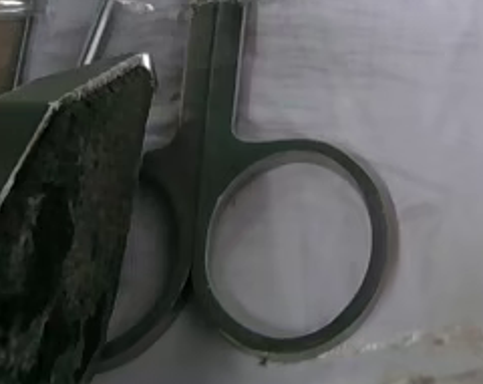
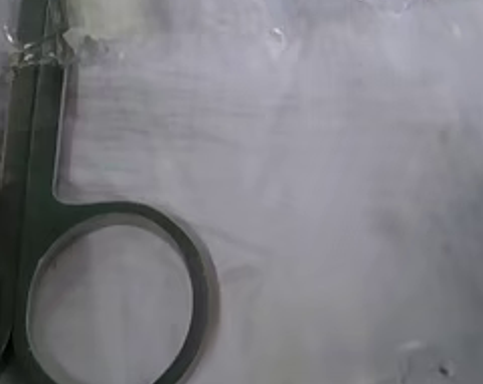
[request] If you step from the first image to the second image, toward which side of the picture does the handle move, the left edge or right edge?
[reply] Left edge.
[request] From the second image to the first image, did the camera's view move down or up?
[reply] Down.
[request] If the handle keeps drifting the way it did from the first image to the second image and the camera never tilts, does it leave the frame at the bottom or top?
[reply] Bottom.
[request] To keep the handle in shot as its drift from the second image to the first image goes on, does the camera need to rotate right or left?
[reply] Right.
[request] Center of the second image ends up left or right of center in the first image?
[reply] Right.
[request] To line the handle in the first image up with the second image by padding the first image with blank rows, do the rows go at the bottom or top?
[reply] Top.
